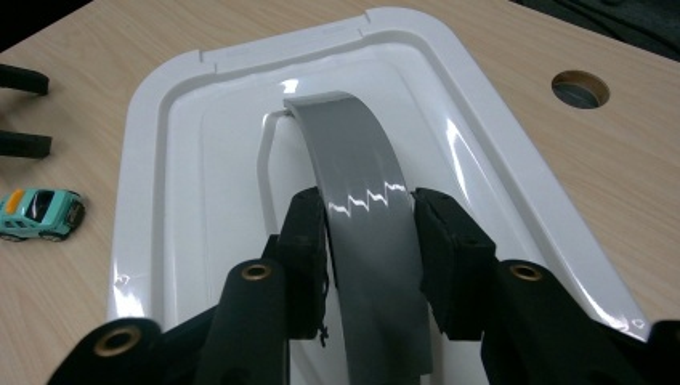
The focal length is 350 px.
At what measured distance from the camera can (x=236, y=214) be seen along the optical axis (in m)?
0.29

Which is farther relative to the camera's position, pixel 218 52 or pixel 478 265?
pixel 218 52

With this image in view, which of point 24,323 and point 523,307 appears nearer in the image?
point 523,307

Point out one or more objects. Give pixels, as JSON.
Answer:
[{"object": "grey handle", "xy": [361, 199]}]

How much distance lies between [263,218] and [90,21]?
0.38 meters

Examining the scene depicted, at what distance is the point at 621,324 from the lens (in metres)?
0.21

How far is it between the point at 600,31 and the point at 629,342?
1593 mm

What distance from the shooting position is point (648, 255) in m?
0.24

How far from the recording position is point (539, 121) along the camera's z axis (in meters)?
0.31

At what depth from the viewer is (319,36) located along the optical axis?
0.37 m

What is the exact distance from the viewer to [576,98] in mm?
331

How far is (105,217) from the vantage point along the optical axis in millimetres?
295

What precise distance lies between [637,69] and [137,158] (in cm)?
47.5

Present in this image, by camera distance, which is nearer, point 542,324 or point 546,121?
point 542,324

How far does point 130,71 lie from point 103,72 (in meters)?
0.03

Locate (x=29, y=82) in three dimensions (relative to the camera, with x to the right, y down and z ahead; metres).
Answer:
(-0.323, -0.114, 0.361)

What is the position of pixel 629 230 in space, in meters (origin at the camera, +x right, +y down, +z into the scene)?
(0.214, 0.028, 0.255)

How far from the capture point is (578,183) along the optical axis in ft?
0.91
